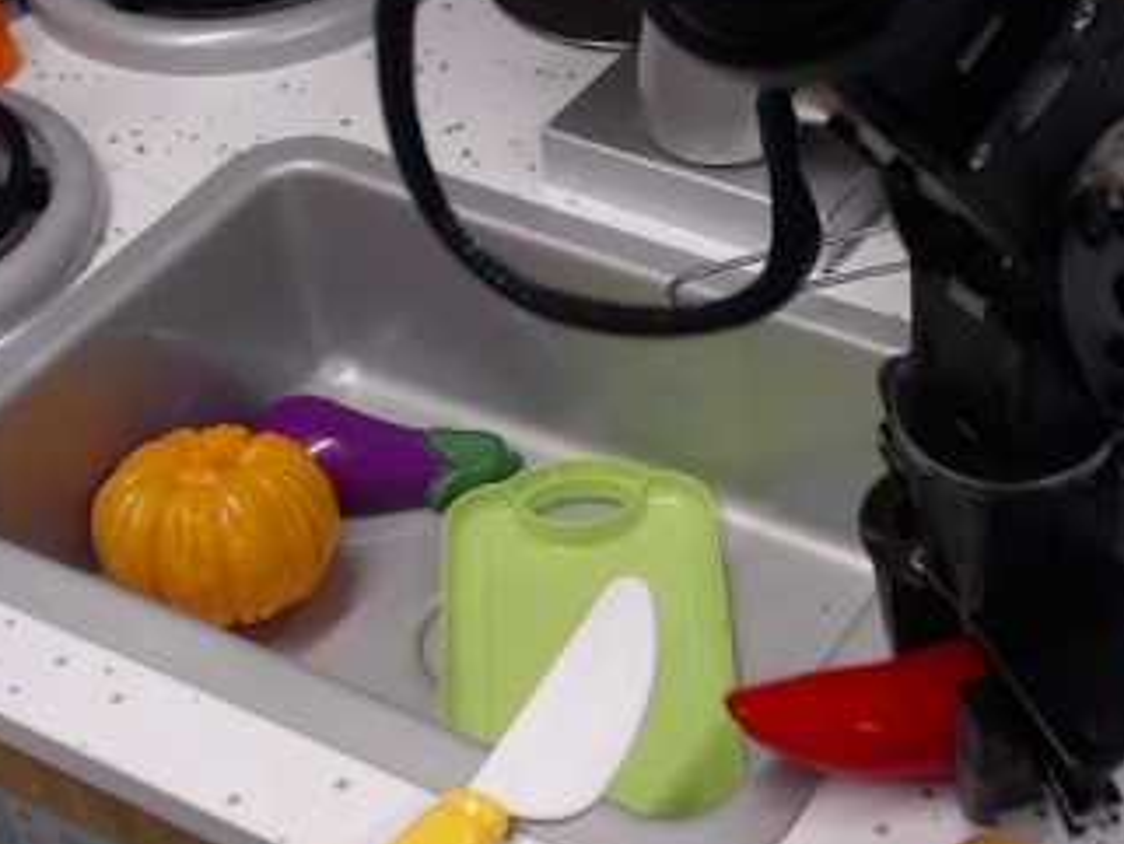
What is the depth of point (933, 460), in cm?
35.9
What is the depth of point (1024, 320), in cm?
33.0
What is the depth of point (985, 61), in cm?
27.8
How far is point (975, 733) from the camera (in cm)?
40.3
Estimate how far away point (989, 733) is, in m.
0.397
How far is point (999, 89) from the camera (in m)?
0.276
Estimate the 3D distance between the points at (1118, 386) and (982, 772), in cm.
9.6
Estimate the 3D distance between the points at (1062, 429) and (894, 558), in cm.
8.0
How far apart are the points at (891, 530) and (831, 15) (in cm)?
19.4
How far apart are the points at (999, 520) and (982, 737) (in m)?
0.048
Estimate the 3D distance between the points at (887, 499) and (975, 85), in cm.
15.8
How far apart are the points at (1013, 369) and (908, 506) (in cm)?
9.1
